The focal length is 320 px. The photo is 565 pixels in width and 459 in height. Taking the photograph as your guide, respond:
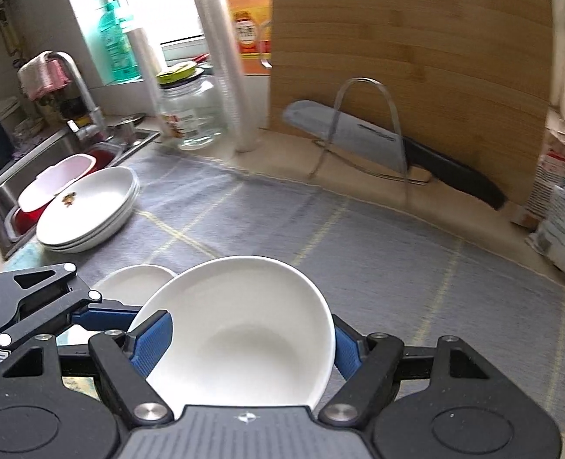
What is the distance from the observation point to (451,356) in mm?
81

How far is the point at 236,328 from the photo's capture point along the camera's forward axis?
15.3 centimetres

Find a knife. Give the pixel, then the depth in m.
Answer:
(410, 150), 0.324 m

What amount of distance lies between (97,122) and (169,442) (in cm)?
84.8

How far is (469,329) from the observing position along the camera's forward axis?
0.248m

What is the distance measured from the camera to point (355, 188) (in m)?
0.409

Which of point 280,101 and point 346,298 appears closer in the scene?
point 346,298

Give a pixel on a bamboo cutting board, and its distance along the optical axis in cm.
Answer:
(410, 54), 29.3 cm

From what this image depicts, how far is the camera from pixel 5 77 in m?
1.058

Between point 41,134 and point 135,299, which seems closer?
point 135,299

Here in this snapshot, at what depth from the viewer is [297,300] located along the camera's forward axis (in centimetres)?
14.4

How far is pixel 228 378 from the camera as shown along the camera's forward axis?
14.1cm

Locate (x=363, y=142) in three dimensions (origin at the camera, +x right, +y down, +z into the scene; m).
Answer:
(0.097, -0.103, 0.363)

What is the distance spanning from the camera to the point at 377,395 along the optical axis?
0.208 feet

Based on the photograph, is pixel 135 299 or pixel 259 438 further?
pixel 135 299

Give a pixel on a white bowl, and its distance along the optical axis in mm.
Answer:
[245,336], 151 mm

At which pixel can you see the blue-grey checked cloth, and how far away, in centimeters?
(301, 228), 37.1 centimeters

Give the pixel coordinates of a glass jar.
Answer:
(193, 115)

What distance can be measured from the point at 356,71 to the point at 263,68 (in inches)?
8.32

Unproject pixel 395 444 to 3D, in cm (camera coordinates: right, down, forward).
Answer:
(2.1, 3.8, 4.6)

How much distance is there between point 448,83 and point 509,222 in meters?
0.182

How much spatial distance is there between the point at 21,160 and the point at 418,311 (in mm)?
1207

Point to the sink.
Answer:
(11, 189)
